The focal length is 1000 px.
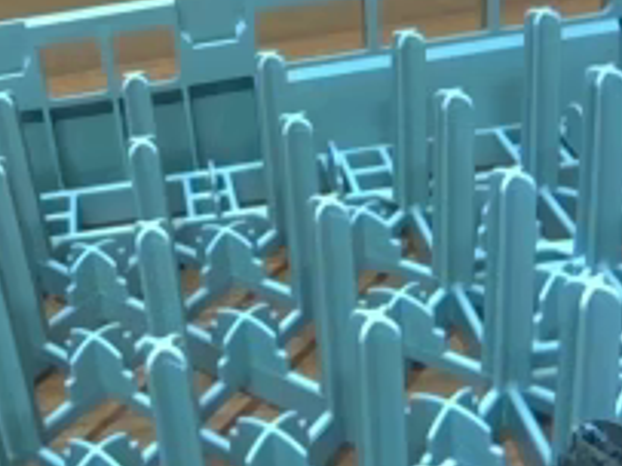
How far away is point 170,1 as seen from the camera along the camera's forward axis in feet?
1.371

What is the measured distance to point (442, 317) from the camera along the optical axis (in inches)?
15.70

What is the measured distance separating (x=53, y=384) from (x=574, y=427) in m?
0.177

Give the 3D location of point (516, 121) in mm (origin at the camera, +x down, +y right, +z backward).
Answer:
(-52, 89, -479)

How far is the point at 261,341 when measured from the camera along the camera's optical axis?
0.350 m

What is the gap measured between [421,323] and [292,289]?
4.7cm

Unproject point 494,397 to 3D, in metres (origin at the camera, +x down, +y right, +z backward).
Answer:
(0.051, 0.055, -0.348)

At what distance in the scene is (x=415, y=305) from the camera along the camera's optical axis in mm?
383

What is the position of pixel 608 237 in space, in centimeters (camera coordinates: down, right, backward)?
(0.0, 10.4, -39.8)

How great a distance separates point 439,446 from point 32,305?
0.151m

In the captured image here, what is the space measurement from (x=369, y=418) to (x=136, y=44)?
26.5 centimetres

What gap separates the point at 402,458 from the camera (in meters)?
0.276

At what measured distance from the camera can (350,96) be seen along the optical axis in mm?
453

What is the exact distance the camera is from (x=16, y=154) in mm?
424

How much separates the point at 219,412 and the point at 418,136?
0.157 meters

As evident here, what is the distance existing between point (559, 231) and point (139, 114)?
0.175m

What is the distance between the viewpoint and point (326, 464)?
0.334 metres

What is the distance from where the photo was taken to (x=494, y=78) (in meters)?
0.462
